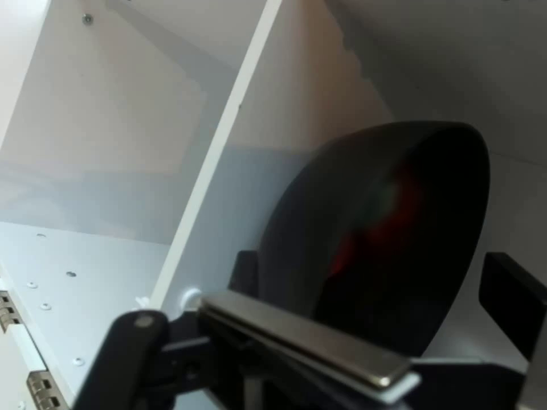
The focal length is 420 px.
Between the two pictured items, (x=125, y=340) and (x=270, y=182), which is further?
(x=270, y=182)

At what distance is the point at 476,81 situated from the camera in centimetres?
23.4

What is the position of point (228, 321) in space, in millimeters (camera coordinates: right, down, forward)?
(-11, 30, 107)

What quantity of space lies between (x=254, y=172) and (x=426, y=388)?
140 mm

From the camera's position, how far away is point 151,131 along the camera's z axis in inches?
18.92

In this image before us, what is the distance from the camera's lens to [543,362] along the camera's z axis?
0.086 m

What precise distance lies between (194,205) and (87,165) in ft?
0.985

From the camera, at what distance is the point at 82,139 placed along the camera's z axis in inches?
17.15

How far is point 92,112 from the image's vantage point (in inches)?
17.01

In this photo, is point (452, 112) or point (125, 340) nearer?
point (125, 340)

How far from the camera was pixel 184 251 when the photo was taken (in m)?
0.196

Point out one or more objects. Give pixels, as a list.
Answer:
- bowl [319, 200]

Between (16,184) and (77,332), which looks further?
(16,184)

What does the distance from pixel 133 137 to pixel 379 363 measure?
441 mm

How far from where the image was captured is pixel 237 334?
0.104 meters

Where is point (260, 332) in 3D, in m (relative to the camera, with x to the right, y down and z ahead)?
(-0.003, 0.029, 0.096)

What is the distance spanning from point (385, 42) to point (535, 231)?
24.2 cm

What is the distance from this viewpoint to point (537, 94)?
219 mm
